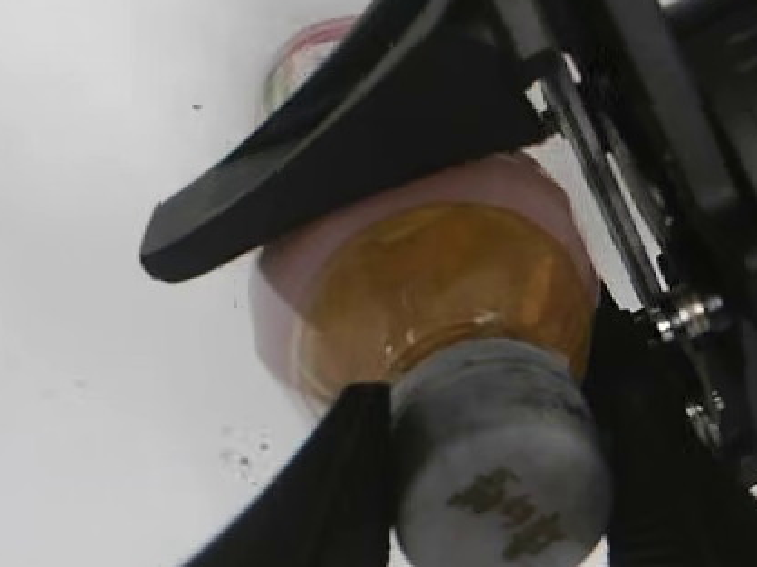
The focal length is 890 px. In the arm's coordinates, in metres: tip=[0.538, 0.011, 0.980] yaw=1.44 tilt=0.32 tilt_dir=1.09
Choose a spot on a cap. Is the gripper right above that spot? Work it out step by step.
Cap: pixel (500, 491)
Going straight down, the gripper lands at: (504, 460)
Error right in the picture ~ -0.005 m
Error up in the picture ~ 0.008 m, after correcting for the viewing angle (in raw pixels, the point is below the landing spot)
Picture right, in the arm's axes = (cos(yaw), sin(yaw)) = (cos(1.44), sin(1.44)) = (0.130, 0.991)
Picture up, in the arm's axes = (-sin(yaw), cos(yaw)) = (-0.991, 0.130)
Move = error right * picture right + error up * picture up = -0.005 * (0.130, 0.991) + 0.008 * (-0.991, 0.130) = (-0.009, -0.004) m
Goal = tip + move = (0.538, 0.011) + (-0.009, -0.004) = (0.529, 0.007) m
Length of the move = sqrt((-0.009)**2 + (-0.004)**2) = 0.010 m
Lined up (within 0.02 m)? 0.010 < 0.02, so yes
